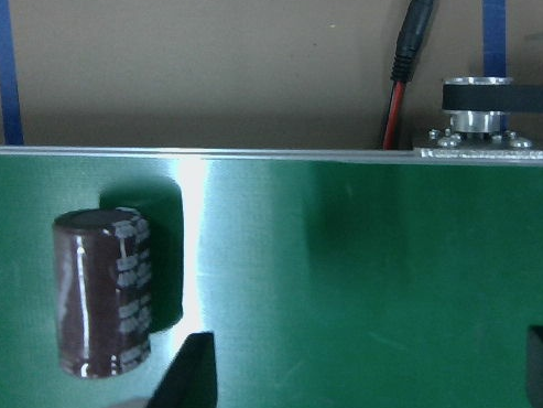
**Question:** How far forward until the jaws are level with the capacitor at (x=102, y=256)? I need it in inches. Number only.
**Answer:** 0.7

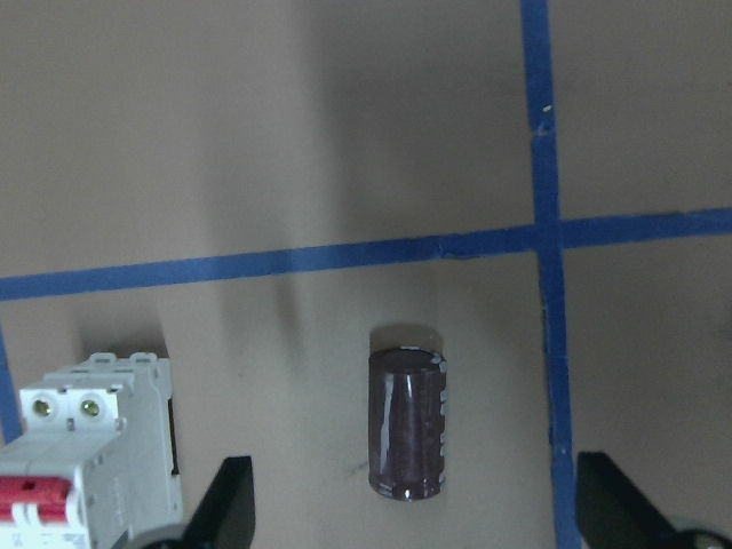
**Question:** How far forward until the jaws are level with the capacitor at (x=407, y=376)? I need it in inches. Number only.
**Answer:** 1.4

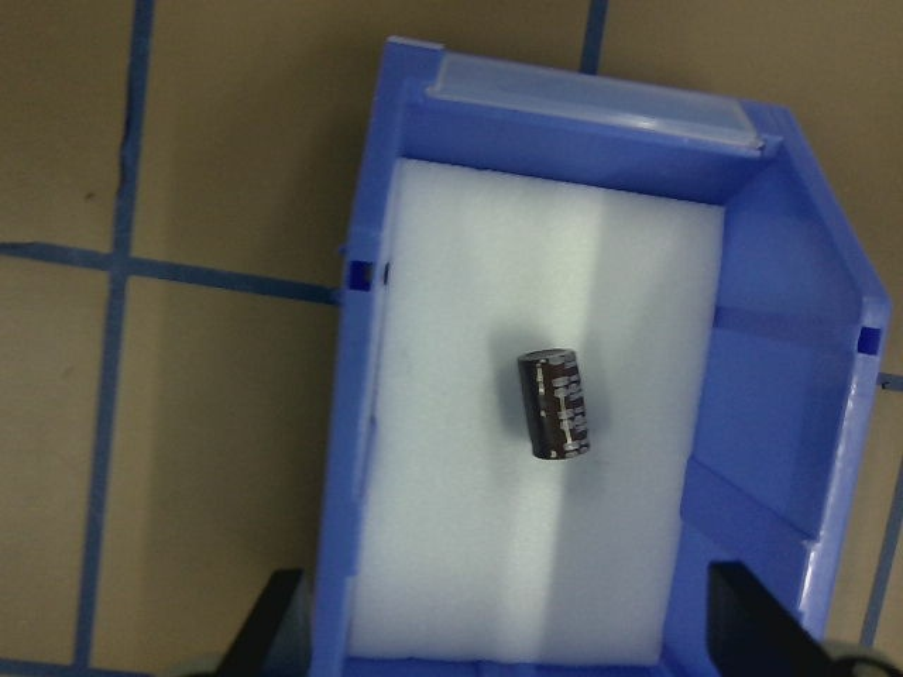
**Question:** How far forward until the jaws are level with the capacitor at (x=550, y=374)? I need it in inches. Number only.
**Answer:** 6.9

